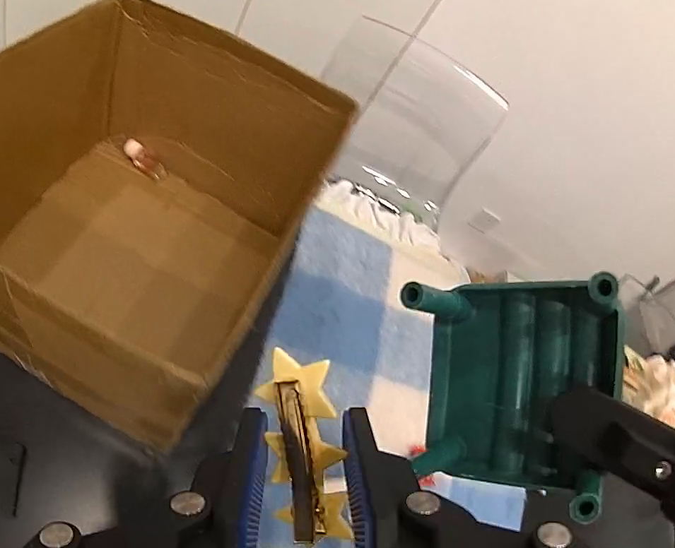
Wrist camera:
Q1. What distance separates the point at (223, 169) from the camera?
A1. That's 18.2in.

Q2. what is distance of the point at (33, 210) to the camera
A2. It's roughly 14.9in from the lens.

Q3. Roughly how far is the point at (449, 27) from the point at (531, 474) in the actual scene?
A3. Somewhere around 43.4in.

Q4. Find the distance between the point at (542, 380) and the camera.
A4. About 4.7in.

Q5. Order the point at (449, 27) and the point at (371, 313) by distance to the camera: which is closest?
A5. The point at (371, 313) is nearer.

